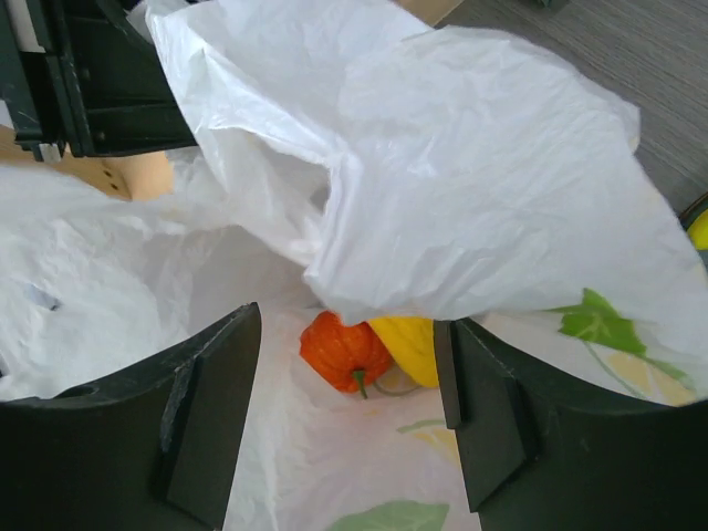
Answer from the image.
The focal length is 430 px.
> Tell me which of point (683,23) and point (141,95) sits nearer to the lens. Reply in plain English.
Point (141,95), it seems.
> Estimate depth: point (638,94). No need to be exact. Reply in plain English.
Depth: 36 cm.
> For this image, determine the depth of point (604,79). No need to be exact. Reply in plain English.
Around 37 cm.
